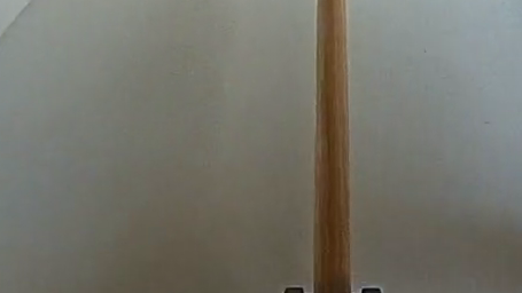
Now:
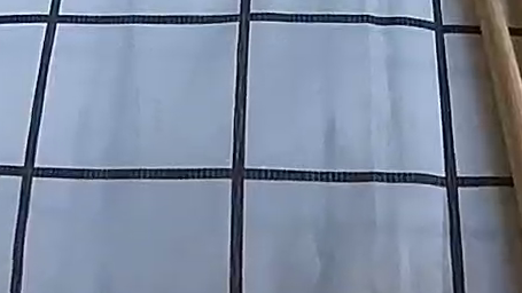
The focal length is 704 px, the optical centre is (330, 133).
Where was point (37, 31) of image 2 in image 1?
out of view
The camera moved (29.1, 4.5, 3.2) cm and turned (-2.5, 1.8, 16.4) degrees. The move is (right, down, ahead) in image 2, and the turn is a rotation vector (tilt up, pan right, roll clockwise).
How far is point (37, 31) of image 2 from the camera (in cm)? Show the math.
Same point in image 1: out of view, so can't triangulate
Depth by eye ≈ 16.0 cm
